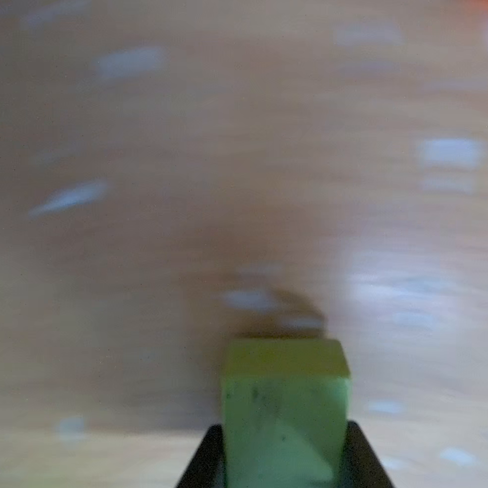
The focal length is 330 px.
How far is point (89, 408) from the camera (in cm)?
9.6
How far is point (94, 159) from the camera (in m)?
0.073
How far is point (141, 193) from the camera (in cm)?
7.6
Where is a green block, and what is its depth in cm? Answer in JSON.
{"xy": [287, 378], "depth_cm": 7.6}
